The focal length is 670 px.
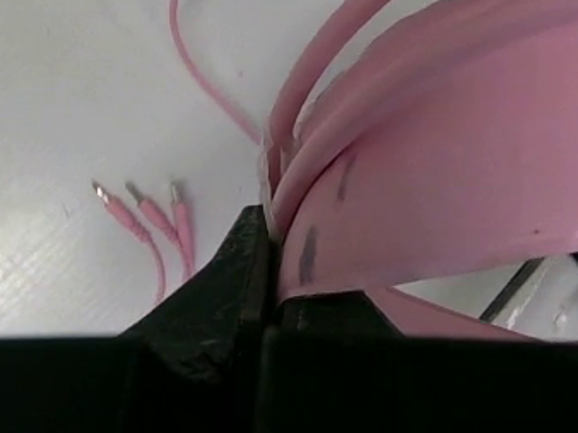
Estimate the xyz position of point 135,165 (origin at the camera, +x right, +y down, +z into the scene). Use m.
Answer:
(-0.097, -0.033, 0.432)

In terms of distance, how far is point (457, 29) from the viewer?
91 mm

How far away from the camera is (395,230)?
92 mm

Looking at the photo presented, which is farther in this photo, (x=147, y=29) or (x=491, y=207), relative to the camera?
(x=147, y=29)

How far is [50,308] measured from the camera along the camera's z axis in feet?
1.373

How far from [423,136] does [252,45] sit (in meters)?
0.376

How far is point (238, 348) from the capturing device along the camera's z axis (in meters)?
0.078

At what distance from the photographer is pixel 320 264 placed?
3.87 inches

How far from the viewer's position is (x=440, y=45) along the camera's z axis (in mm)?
92

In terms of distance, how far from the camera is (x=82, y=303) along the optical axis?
423mm

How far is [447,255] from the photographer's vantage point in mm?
88

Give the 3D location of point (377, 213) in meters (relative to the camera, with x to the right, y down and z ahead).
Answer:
(0.012, -0.001, 0.095)

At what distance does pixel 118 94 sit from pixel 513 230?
37.9cm

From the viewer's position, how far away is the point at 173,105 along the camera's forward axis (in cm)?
43.8

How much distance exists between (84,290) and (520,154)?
0.376m

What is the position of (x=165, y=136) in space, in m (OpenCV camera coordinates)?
(-0.080, -0.053, 0.436)

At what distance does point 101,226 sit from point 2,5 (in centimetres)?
14.9

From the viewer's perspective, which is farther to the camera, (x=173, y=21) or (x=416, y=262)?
(x=173, y=21)

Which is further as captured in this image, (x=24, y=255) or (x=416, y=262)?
(x=24, y=255)

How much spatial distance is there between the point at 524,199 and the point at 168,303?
5.0cm
